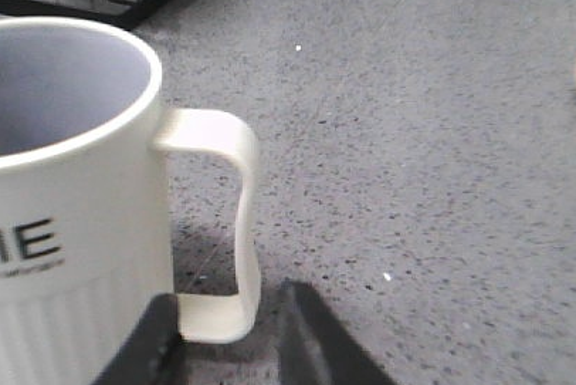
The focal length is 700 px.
Tell me the sideways distance I'd have to cover to line up with the cup seen at column 4, row 144. Measure in m. Use signs: + is right. -0.072
What is the forward (approach-axis) distance from the jaw tips to the cup seen at column 4, row 144 (m)? 0.109
